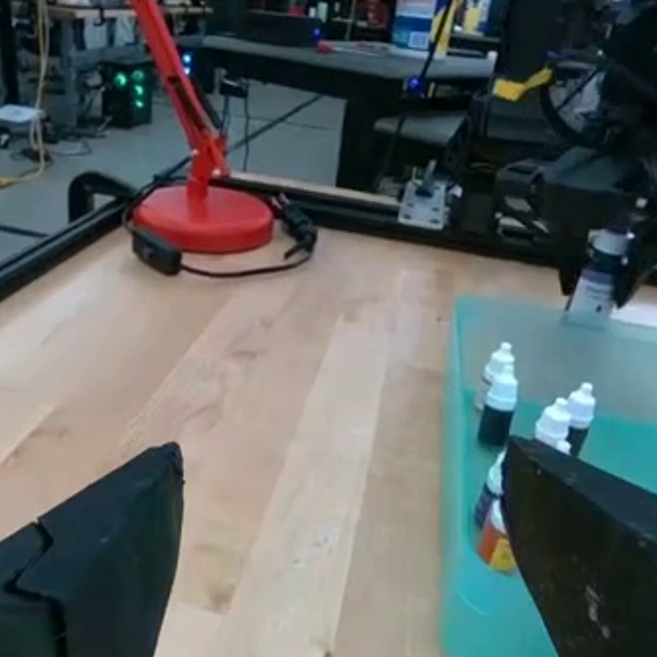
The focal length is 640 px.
### How far must the arm move sideways so the gripper is aligned with the small dark bottle at (502, 395)?
Should be 12.2 centimeters to the right.

### How much reach is still needed along the approach axis to get level with the small dark bottle at (502, 395)?
Looks like 24.9 centimeters.

